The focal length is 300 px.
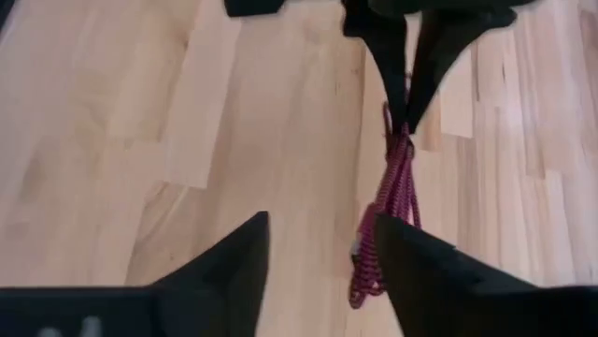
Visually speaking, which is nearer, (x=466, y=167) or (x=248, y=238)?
(x=248, y=238)

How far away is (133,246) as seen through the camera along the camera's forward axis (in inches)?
9.61

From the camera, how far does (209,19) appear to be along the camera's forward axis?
312 mm

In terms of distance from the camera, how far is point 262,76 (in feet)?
1.009

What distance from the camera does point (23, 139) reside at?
0.247 m

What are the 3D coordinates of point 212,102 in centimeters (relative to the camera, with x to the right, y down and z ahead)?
(-8.1, -6.5, 28.9)

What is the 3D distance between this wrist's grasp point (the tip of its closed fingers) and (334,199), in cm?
18.2

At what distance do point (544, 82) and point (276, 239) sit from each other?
40.1 cm

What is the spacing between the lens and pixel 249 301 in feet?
0.257

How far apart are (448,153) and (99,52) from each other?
0.366 metres

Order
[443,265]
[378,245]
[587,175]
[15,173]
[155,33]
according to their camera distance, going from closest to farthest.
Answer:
[443,265], [378,245], [15,173], [155,33], [587,175]

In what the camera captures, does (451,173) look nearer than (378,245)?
No

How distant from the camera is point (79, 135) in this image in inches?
10.13

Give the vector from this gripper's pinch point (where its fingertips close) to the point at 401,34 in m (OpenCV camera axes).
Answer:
(0.041, -0.085, 0.039)

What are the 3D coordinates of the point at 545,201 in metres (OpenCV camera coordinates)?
(0.283, 0.036, 0.342)

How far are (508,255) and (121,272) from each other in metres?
0.369

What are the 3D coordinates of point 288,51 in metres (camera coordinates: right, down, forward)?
(-0.009, -0.125, 0.321)

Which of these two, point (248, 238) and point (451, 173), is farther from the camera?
point (451, 173)

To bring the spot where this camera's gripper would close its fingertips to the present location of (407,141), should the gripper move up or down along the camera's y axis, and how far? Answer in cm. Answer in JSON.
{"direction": "up", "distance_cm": 3.6}

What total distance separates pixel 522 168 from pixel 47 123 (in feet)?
1.588

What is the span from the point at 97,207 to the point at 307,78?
0.228 m

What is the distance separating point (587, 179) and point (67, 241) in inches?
21.62

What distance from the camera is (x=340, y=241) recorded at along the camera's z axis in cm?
28.0

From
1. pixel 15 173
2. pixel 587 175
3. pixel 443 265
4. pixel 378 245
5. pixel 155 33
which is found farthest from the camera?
pixel 587 175

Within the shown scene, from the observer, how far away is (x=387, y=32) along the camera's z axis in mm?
146

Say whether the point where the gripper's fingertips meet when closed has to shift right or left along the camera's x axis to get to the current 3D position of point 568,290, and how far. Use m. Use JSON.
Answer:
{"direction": "right", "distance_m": 0.024}

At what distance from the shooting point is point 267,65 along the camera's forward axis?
0.312m
